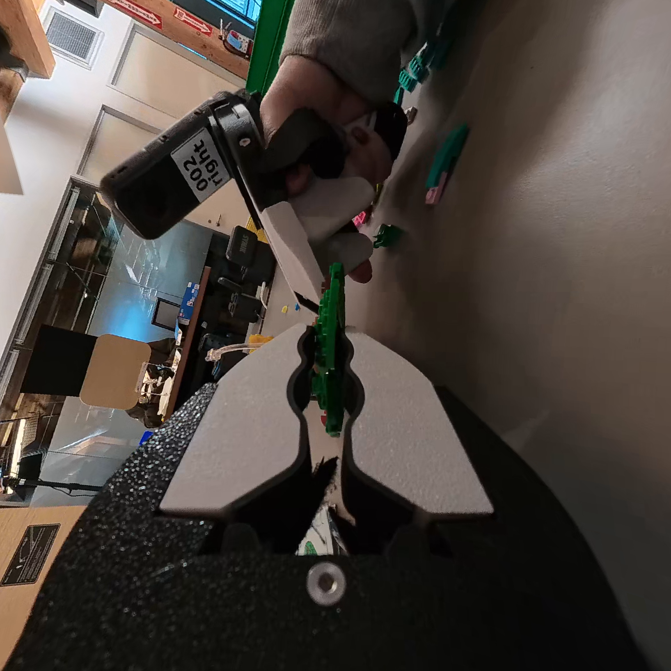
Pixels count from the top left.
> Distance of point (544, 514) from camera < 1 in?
no
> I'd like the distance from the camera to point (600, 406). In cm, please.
9.0 cm
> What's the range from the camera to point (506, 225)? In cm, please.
13.9 cm
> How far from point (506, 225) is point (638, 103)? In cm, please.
4.6 cm
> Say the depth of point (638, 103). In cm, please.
10.6 cm
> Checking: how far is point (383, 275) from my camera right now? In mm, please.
223 mm
